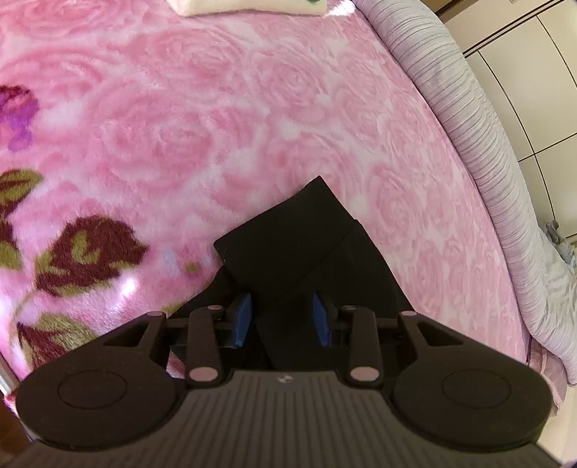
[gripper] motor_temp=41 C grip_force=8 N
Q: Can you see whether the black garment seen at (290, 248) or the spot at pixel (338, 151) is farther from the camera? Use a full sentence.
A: Comparing how far the black garment seen at (290, 248) and the spot at pixel (338, 151) are from the camera, the farther is the spot at pixel (338, 151).
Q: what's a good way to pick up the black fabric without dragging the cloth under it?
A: pinch a raised fold of the black fabric lightly and lift it straight up, so the fingers don't catch the pink cloth below.
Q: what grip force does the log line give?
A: the log line gives a grip force of 8 N.
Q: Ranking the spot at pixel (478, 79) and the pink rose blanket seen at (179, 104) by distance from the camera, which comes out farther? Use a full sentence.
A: Seen from the camera, of the spot at pixel (478, 79) and the pink rose blanket seen at (179, 104) the further one is the spot at pixel (478, 79).
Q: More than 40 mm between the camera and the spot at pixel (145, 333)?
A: yes
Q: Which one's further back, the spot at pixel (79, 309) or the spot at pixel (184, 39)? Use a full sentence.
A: In this photo, of the spot at pixel (79, 309) and the spot at pixel (184, 39), the more distant one is the spot at pixel (184, 39).
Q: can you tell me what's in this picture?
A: a black gripper is over a crumpled piece of black fabric lying on a pink floral cloth, with a pale padded edge and light tiles off to the right.
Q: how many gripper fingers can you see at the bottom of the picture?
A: there are two gripper fingers.
